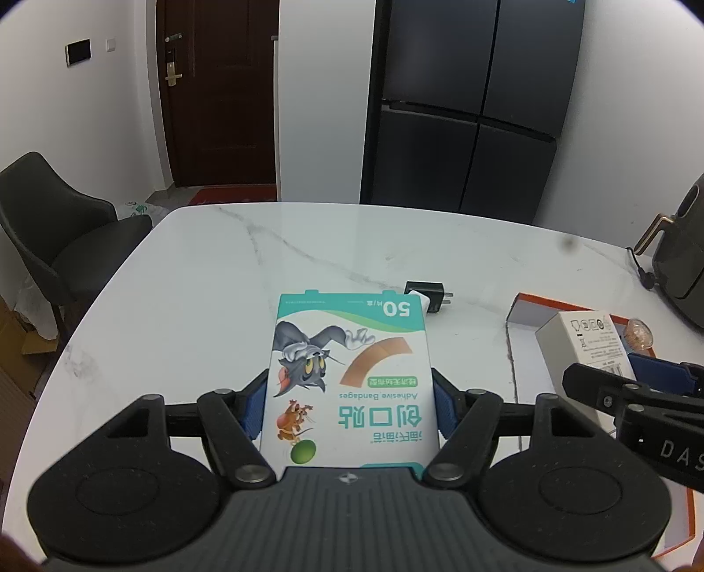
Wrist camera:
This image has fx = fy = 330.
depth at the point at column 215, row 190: 2.049m
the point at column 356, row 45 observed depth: 0.876m
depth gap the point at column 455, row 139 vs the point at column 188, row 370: 0.822m
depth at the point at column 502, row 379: 0.320m
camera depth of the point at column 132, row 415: 0.076m
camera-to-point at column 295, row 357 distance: 0.129m
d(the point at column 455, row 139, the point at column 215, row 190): 1.635m
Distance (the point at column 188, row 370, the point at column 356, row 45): 1.119m
